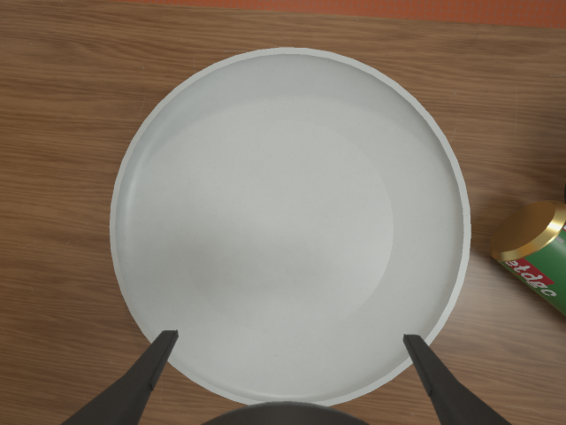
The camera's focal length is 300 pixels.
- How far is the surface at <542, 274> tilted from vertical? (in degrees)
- 38 degrees
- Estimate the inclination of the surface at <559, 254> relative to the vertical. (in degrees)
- 73 degrees
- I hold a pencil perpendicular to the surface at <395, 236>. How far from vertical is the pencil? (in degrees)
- 7 degrees
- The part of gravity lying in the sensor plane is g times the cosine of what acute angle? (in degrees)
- 85 degrees
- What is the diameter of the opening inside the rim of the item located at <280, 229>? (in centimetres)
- 26.2 cm
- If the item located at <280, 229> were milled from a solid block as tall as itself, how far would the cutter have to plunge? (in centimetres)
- 1.8 cm
